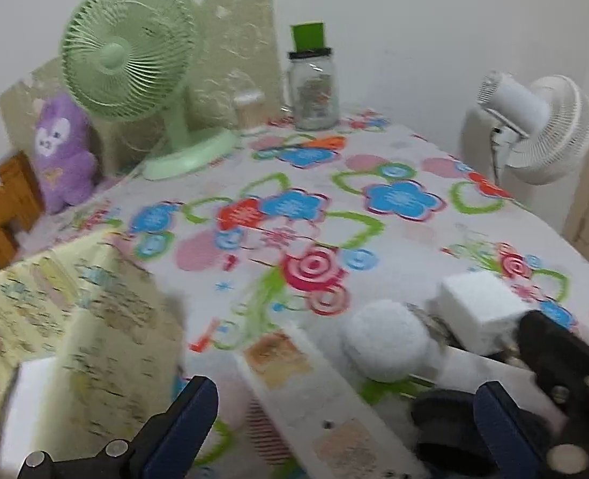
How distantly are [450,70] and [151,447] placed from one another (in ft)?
2.750

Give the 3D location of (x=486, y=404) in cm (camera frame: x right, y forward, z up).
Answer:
(5.9, 8.0, -5.0)

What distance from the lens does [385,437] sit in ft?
0.416

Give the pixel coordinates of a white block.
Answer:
[27,412]

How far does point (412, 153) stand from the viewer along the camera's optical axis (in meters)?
0.416

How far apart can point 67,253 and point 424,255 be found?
10.12 inches

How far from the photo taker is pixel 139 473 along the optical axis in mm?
60

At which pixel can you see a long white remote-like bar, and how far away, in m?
(335,428), 0.135 m

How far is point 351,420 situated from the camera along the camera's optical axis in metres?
0.137

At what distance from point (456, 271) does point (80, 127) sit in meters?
0.623

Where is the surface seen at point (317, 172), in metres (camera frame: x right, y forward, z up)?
(0.027, 0.397, 0.081)

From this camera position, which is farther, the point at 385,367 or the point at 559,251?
the point at 559,251

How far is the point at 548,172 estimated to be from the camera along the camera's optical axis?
532 millimetres

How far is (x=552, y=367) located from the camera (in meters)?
0.063

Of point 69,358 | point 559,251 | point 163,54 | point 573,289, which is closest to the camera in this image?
point 69,358

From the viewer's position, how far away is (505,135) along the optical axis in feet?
1.948

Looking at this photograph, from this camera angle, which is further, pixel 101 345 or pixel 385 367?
pixel 385 367

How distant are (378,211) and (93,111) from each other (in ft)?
1.384

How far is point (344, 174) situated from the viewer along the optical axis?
15.15 inches
